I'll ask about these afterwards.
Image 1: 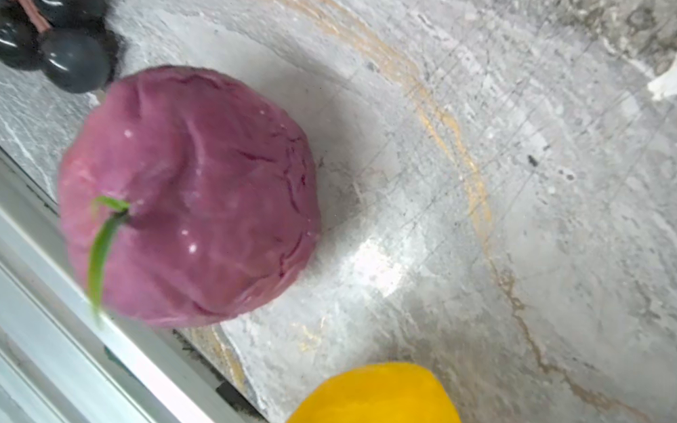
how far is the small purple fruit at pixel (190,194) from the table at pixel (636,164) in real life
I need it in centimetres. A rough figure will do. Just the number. 10
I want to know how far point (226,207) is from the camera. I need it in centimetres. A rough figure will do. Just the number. 10
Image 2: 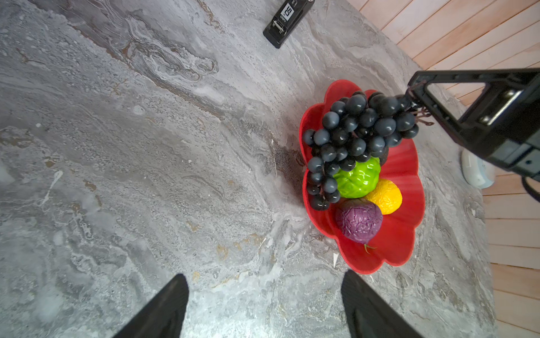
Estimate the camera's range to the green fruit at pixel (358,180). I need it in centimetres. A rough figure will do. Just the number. 24
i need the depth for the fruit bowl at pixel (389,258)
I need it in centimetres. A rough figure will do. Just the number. 27
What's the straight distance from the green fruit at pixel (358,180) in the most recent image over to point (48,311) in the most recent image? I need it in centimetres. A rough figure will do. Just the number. 32
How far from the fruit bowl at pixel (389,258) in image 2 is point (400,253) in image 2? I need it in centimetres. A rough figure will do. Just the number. 3
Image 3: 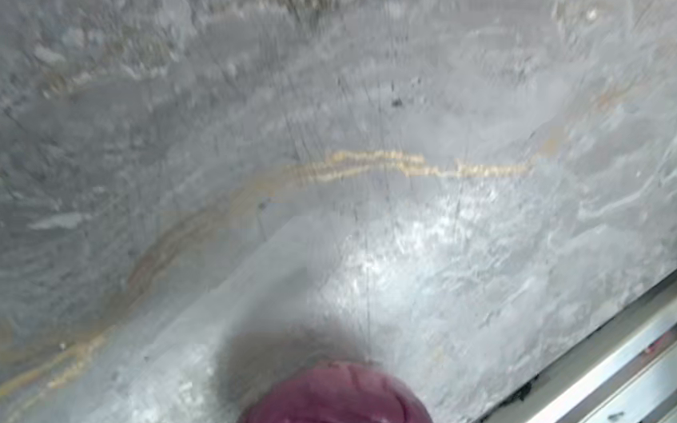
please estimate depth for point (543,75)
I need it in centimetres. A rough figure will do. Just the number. 18
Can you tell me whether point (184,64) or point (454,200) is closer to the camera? point (184,64)
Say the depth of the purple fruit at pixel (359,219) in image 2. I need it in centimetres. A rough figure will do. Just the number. 23
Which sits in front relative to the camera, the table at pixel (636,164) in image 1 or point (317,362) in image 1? table at pixel (636,164) in image 1
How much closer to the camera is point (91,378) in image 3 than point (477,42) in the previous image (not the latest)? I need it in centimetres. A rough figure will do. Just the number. 31
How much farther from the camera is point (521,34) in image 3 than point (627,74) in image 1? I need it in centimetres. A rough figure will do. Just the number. 8
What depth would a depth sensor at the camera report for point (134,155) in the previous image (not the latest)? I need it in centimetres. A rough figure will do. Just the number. 19
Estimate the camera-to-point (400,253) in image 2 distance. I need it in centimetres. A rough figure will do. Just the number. 28
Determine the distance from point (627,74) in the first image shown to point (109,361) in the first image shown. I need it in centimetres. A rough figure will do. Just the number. 19
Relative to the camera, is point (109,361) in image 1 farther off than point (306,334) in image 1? yes
